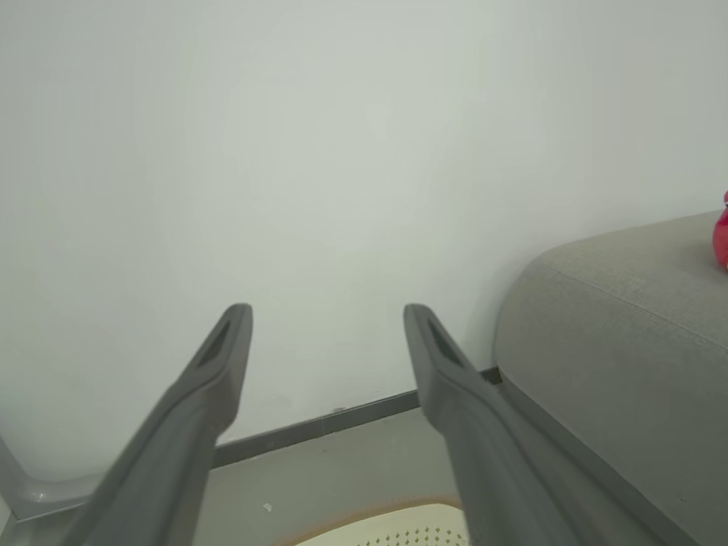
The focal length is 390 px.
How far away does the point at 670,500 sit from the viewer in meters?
0.437

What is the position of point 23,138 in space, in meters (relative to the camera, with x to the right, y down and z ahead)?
(-0.393, -0.157, 0.413)

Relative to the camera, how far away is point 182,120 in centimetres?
46.4

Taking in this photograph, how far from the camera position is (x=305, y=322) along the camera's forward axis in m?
0.617

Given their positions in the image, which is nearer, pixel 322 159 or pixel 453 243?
pixel 322 159

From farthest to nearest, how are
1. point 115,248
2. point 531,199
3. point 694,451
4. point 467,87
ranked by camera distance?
point 531,199 → point 467,87 → point 115,248 → point 694,451

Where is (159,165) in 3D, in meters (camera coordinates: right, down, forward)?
(-0.256, -0.136, 0.471)

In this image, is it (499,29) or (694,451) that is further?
(499,29)

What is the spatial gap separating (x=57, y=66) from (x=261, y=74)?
0.749ft

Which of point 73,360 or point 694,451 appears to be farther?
point 73,360

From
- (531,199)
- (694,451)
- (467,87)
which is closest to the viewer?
(694,451)

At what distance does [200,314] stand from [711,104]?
97.9 cm

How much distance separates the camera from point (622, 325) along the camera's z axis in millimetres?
486

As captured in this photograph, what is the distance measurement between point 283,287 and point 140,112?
0.295 m

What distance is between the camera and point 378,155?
1.849 ft

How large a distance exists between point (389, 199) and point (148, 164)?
1.094 feet

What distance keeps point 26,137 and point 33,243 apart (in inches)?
5.02

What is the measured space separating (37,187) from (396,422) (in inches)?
26.71

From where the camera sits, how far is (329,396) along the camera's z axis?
2.252 feet

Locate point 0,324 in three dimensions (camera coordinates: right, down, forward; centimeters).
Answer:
(-47.9, 6.6, 45.9)

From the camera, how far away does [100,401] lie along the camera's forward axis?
53.7 cm

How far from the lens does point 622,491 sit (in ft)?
1.738

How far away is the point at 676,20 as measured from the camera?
0.639m
